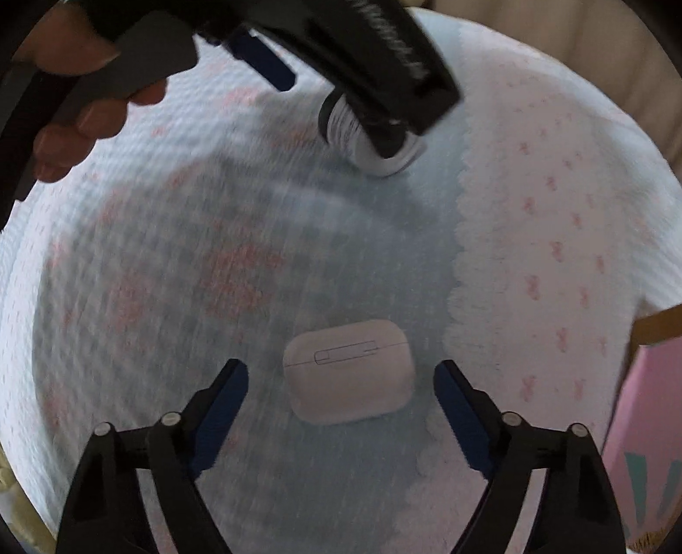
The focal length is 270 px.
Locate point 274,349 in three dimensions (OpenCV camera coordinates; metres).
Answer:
(-0.035, 0.039, 0.136)

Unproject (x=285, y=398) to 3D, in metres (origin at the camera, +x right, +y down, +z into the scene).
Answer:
(-0.029, 0.064, 0.129)

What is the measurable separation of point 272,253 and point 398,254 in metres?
0.072

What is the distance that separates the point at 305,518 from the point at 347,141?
217mm

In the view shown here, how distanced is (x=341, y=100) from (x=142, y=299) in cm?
17.8

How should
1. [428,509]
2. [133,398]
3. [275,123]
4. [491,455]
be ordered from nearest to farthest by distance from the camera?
[491,455] < [428,509] < [133,398] < [275,123]

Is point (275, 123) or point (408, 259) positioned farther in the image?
point (275, 123)

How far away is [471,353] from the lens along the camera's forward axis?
13.0 cm

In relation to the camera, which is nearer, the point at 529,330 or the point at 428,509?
the point at 428,509

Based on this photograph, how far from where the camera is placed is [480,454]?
63 mm

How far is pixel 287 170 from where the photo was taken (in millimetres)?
172

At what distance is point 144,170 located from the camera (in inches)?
7.38

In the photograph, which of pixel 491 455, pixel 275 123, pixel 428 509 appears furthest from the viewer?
pixel 275 123

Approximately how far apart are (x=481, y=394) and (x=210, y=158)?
232mm

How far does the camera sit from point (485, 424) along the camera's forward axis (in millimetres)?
67

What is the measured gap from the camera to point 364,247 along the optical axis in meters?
0.152

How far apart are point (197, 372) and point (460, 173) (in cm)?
21.3

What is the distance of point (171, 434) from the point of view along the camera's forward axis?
2.30 inches

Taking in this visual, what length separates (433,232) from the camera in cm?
15.3

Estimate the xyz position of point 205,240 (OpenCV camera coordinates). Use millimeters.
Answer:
(-89, -25, 159)

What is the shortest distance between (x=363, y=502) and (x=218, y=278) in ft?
0.513

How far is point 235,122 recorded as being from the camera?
0.630ft

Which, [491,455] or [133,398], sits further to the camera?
[133,398]
